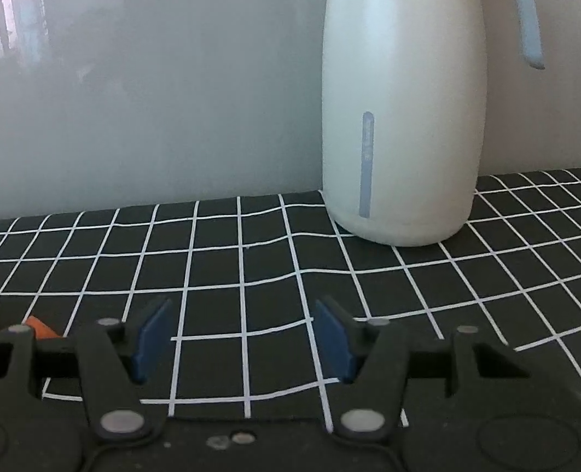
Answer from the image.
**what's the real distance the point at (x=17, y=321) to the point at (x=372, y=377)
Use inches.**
Close to 10.1 inches.

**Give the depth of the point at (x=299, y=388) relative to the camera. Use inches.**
I'd say 7.6 inches.

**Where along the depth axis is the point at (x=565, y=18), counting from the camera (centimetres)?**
Its depth is about 32.4 centimetres.

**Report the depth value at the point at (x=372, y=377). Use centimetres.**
Around 7.2 centimetres.

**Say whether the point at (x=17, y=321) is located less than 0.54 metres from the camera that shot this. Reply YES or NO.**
YES

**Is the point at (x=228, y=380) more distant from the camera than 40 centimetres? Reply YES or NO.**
NO

